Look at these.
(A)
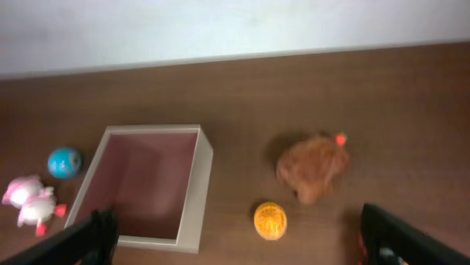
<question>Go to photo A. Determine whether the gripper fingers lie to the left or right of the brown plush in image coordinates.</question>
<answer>left</answer>
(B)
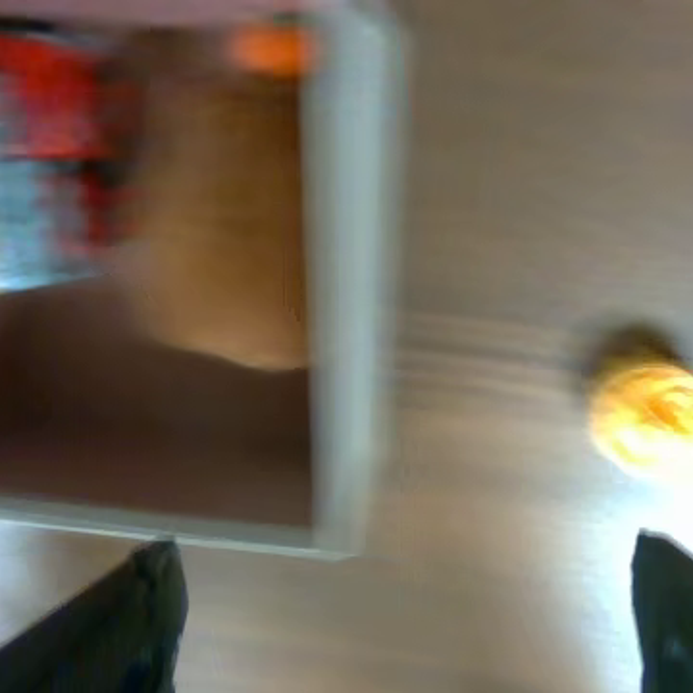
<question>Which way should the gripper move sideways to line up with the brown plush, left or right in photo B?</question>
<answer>left</answer>
